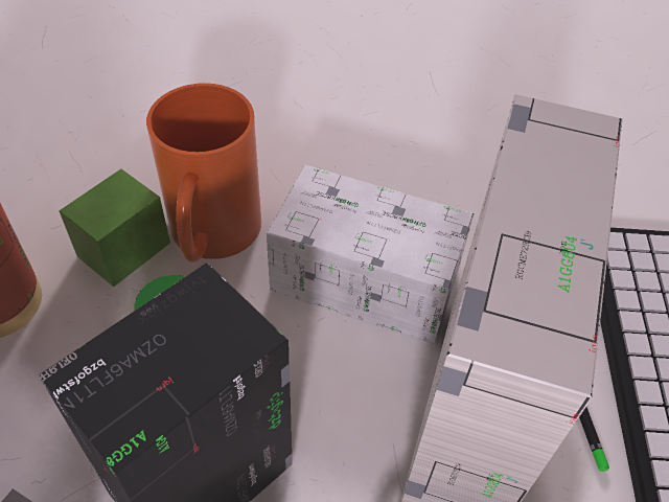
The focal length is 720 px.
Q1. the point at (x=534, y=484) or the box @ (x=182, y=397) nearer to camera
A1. box @ (x=182, y=397)

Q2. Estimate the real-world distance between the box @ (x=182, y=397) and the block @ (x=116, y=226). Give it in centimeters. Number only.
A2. 22.5

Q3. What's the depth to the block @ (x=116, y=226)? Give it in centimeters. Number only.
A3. 51.6

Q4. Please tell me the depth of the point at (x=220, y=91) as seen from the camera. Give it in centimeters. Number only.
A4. 52.7

